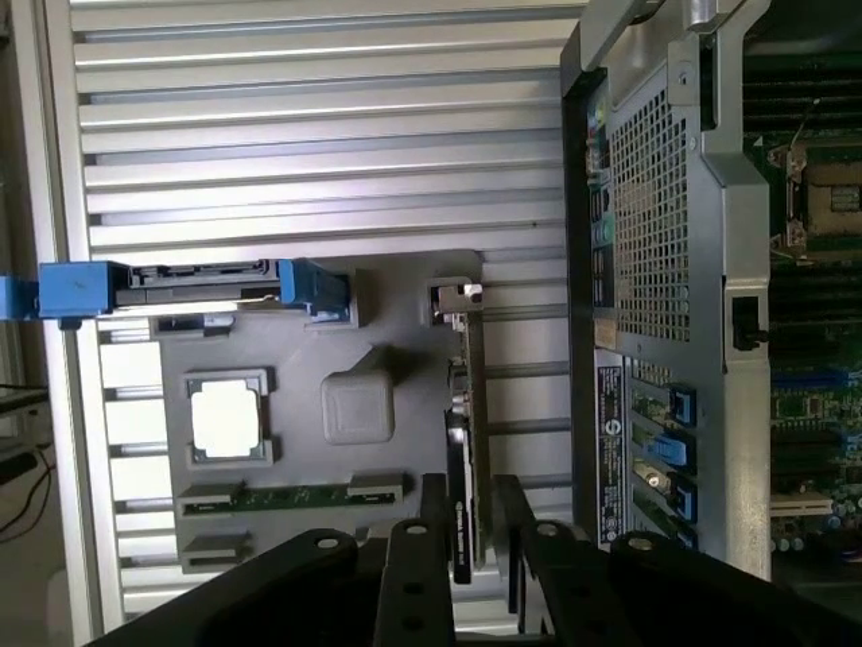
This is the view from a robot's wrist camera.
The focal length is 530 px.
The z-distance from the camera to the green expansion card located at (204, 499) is 33.0 cm.
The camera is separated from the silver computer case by 22.1 cm.
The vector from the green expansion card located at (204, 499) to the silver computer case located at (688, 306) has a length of 29.6 cm.
